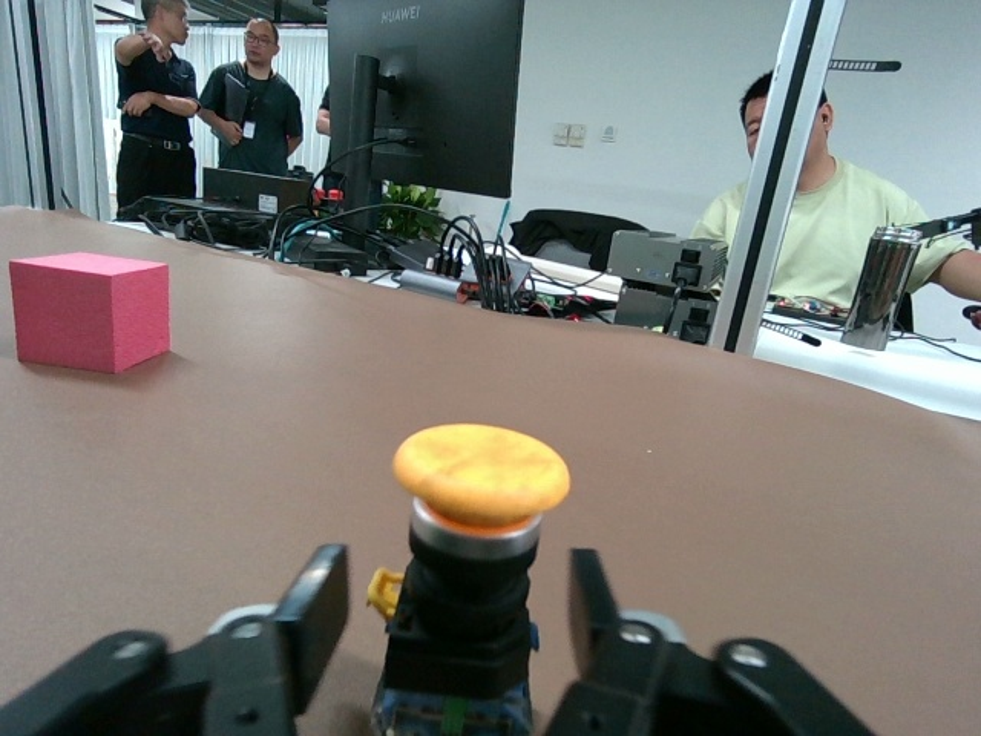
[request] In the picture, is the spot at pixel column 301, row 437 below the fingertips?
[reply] no
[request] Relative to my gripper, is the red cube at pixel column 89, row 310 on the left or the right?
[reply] left
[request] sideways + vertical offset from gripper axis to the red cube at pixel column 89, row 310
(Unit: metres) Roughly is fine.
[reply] 0.22 m left, 0.08 m up
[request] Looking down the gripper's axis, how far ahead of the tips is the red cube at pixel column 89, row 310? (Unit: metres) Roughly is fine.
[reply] roughly 0.18 m
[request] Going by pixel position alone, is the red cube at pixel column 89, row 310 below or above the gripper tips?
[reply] above
